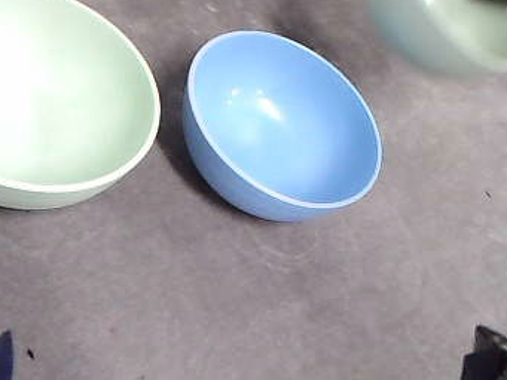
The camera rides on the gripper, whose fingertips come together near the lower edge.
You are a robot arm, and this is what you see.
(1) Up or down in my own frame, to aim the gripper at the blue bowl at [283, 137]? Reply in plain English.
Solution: To aim directly at the blue bowl at [283, 137], the end effector must shift, in its own frame, down.
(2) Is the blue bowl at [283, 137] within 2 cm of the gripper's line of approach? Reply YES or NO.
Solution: NO
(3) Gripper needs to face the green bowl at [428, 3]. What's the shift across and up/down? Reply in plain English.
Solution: It needs 11.0 cm to the right and 4.9 cm up.
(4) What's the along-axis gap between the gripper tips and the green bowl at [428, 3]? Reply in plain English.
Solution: 31.9 cm or so.
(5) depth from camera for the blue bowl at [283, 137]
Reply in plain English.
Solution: The blue bowl at [283, 137] sits about 47.4 cm away.
